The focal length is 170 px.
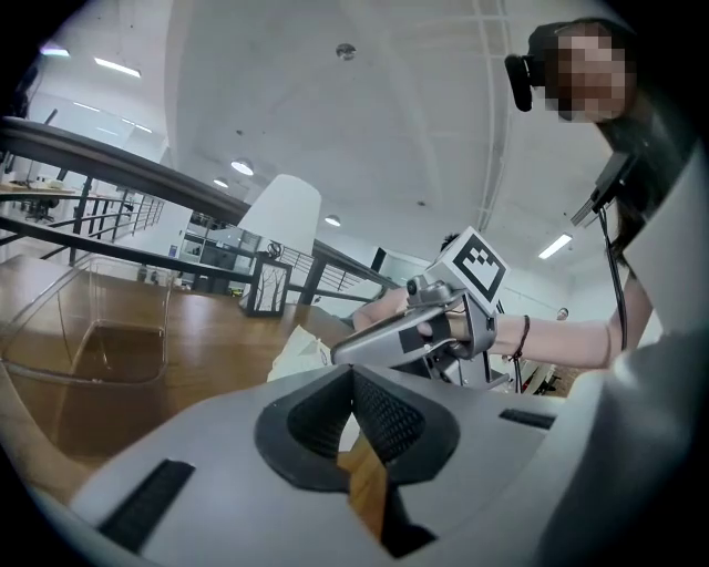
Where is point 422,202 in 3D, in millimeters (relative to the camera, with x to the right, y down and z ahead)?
(1672, -1919, 3578)

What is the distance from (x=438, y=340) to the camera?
137 millimetres

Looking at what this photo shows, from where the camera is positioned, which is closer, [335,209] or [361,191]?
[361,191]

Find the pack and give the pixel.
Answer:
(296, 344)

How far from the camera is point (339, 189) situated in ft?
13.601

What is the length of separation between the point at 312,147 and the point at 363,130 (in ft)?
4.011

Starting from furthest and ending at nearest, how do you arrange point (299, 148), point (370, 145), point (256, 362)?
point (299, 148)
point (370, 145)
point (256, 362)

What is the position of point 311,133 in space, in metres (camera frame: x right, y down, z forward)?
(-0.766, -2.854, 2.518)

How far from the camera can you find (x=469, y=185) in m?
2.556

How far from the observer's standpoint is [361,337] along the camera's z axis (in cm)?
14.4

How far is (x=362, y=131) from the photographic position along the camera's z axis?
89.57 inches

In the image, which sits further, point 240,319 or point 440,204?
point 440,204

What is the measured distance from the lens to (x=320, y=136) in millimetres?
2572

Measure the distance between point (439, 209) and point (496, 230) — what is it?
1.573m

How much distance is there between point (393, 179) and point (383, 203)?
914 mm

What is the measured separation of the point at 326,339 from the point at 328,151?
380.9 centimetres

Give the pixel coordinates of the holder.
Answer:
[93, 327]

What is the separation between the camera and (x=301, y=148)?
9.710ft

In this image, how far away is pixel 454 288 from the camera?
0.452ft
